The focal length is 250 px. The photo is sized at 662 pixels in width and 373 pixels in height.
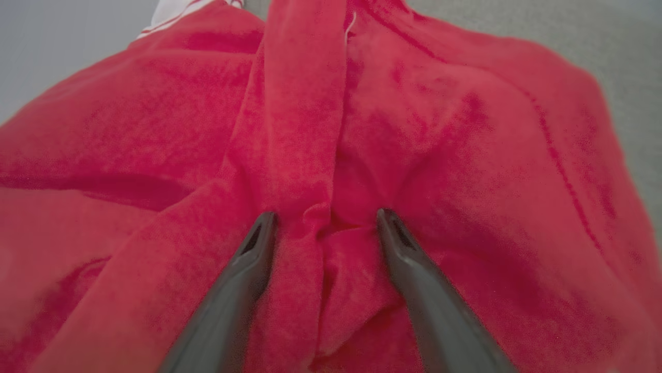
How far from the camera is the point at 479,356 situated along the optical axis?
0.052 metres

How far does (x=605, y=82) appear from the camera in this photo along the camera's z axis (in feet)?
0.484

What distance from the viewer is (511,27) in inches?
6.95

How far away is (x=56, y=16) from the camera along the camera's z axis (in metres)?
0.336

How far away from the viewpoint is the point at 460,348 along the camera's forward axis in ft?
0.176

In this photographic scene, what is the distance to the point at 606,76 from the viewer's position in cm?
15.0

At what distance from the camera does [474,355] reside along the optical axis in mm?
52

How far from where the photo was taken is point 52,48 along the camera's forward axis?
35.2cm
